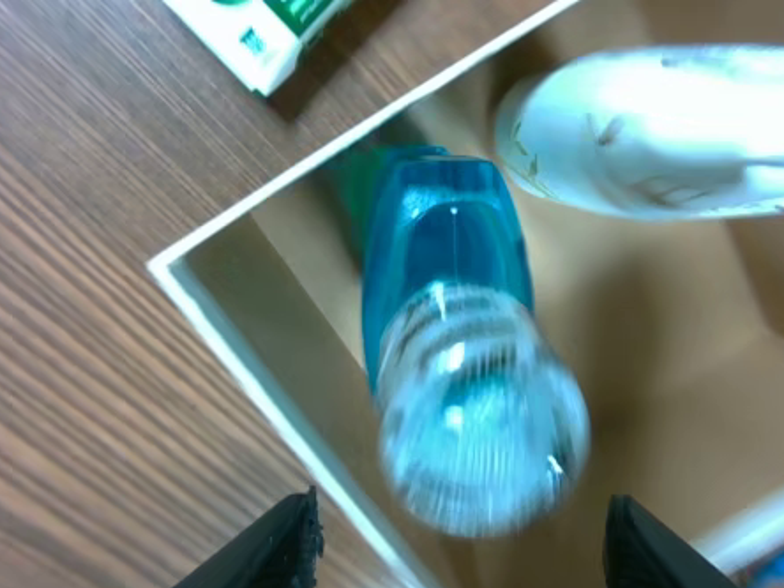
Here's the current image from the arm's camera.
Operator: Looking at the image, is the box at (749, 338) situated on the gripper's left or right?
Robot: right
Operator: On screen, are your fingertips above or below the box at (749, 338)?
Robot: below
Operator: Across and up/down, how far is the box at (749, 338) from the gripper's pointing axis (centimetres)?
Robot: 14.5 cm right, 6.5 cm down
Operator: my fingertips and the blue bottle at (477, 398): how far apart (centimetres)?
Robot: 2.1 cm
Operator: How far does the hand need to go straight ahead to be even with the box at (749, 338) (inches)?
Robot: 7.4 in
